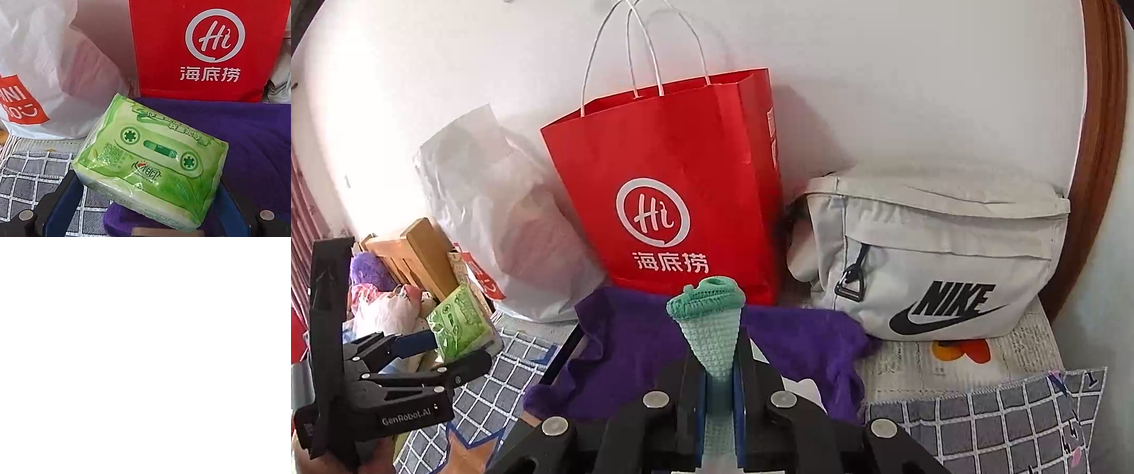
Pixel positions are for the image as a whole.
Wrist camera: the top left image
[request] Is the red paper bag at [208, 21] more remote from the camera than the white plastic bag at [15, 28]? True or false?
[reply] true
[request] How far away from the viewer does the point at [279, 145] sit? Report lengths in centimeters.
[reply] It's roughly 30.9 cm from the lens.
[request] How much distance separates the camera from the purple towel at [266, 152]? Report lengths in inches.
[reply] The purple towel at [266, 152] sits about 11.9 in away.
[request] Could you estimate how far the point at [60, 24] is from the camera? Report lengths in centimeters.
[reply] It's about 18.6 cm away.
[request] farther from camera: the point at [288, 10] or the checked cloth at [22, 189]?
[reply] The checked cloth at [22, 189] is the more distant one.
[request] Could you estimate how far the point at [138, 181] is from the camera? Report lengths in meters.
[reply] I'd say 0.093 m.
